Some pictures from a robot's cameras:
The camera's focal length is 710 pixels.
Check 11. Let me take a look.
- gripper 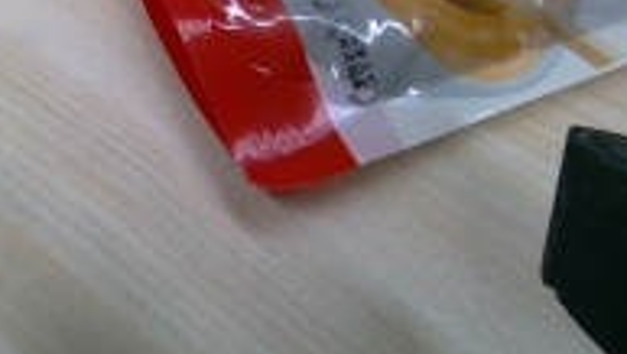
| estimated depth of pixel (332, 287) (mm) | 128 |
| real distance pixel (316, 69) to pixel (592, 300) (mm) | 60 |
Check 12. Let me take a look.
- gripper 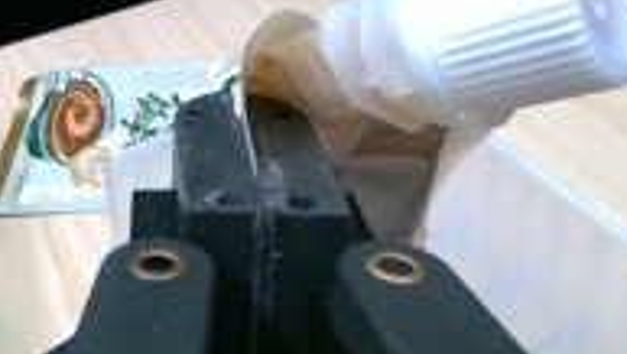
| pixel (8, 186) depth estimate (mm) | 369 |
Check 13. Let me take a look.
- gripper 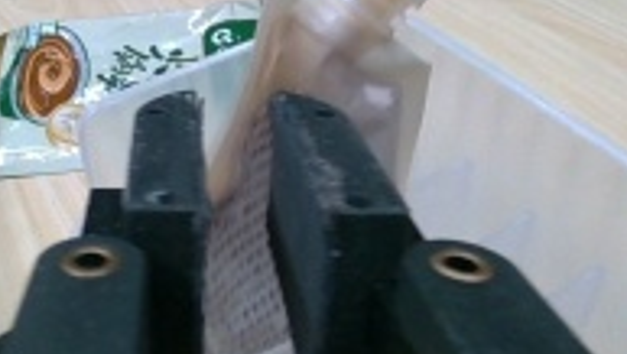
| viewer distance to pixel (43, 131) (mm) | 349 |
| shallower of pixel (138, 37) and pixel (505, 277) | pixel (505, 277) |
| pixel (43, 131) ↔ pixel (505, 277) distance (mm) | 318 |
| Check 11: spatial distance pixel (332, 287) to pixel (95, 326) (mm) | 41 |
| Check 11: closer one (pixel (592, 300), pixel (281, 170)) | pixel (592, 300) |
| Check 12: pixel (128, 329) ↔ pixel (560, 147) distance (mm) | 371 |
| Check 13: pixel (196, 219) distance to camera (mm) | 73 |
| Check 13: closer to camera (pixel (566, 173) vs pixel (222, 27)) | pixel (566, 173) |
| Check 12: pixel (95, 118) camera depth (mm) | 398 |
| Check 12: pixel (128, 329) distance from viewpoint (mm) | 60 |
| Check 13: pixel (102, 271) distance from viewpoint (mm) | 67 |
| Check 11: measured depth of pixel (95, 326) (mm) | 117 |
